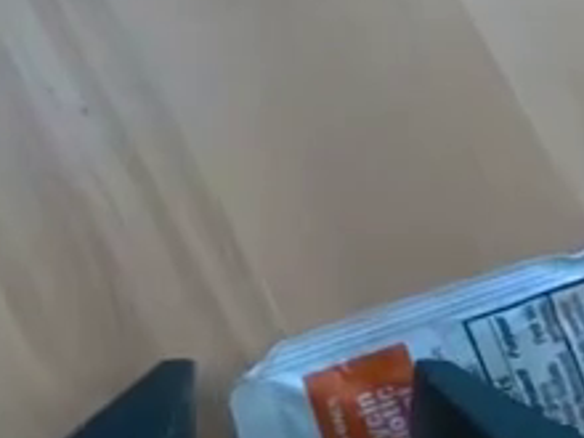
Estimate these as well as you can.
- How far does the point at <553, 51> lie from the point of view of this shot (centimetres)?
- The point at <553, 51> sits 13.3 cm from the camera.
- What's the depth of the point at <27, 96> in this frame (centimetres)?
- The image puts the point at <27, 96> at a depth of 11.7 cm.
- From this vantage point, how far off is the point at <564, 282> (centimetres)?
- The point at <564, 282> has a depth from the camera of 12.5 cm.
- Give me the range from the camera to the point at <357, 370>. Measure in centimetres.
- The range from the camera to the point at <357, 370> is 11.6 cm.
